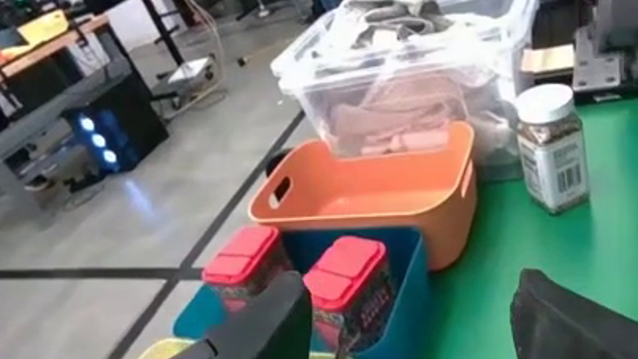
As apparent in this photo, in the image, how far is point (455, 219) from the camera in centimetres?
41.9

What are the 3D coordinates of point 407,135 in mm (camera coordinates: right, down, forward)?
(92, -45, 523)

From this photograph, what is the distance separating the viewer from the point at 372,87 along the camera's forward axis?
502mm

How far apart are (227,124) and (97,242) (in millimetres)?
1162

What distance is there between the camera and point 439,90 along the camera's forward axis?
0.479m

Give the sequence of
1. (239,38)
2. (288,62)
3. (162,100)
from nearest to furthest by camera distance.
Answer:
(288,62), (162,100), (239,38)

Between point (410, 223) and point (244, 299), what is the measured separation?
15.0 centimetres

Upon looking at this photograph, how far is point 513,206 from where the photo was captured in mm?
477

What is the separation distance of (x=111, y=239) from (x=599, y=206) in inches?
102.75

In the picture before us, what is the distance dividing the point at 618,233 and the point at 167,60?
16.313ft

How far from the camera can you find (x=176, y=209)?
2.687 metres

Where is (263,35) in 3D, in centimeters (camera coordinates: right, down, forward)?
(-51.6, -137.6, 506.3)

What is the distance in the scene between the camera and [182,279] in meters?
2.126

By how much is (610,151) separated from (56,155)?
11.346 ft

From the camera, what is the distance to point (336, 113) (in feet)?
1.758

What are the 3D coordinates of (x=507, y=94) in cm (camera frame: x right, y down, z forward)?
(17.4, -7.9, 46.3)

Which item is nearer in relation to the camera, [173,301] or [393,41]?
[393,41]

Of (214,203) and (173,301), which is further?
(214,203)

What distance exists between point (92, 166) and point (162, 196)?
0.878 meters

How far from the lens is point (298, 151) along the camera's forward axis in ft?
1.863

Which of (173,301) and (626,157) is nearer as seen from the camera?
(626,157)

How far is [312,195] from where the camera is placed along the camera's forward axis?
1.880 ft

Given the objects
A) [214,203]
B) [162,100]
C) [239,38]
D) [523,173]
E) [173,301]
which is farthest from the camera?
[239,38]
